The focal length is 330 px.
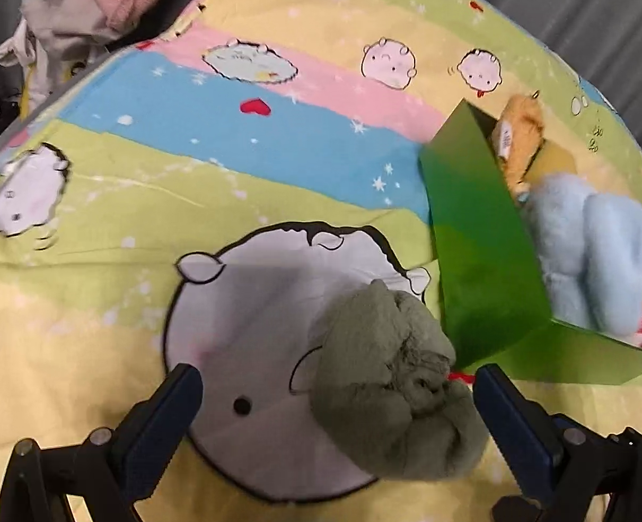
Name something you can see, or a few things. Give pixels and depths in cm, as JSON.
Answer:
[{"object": "orange plush", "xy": [521, 139], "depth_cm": 15.8}, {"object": "crumpled grey-green cloth", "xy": [393, 383], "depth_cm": 12.6}, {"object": "light blue plush", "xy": [590, 245], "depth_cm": 12.0}]

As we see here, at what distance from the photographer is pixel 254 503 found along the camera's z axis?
4.00 inches

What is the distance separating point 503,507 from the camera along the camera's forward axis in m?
0.125

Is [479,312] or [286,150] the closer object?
[479,312]

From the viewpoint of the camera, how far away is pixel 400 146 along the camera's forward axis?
28.4 centimetres

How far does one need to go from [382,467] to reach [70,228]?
0.184 m

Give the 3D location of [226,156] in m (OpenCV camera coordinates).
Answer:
(-0.063, -0.069, 0.200)

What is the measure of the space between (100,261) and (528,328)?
0.650 ft

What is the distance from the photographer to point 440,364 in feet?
0.450

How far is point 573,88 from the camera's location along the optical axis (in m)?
0.388

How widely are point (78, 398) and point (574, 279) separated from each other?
0.788ft

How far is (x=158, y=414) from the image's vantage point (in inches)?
2.98

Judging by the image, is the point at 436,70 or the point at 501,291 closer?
the point at 501,291

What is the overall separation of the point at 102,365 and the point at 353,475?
4.67 inches

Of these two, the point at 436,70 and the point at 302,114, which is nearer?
the point at 302,114

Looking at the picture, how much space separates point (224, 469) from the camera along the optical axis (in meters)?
0.106

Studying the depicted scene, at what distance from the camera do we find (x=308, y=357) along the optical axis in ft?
0.475

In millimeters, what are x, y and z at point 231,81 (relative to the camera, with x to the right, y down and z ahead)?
(-81, -159, 250)
